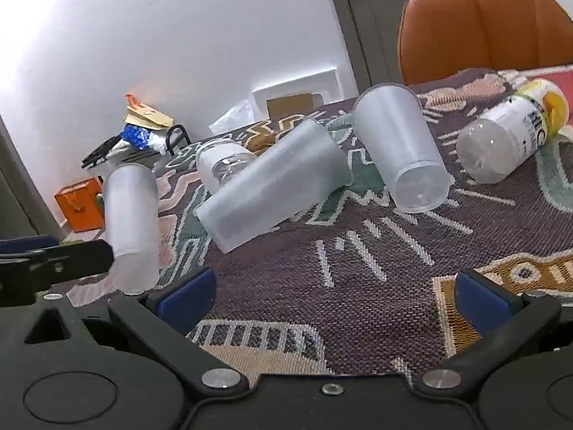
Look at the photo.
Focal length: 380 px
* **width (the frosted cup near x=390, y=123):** 0.06 metres
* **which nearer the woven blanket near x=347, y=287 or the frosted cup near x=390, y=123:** the woven blanket
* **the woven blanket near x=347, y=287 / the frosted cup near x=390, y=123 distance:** 0.17 metres
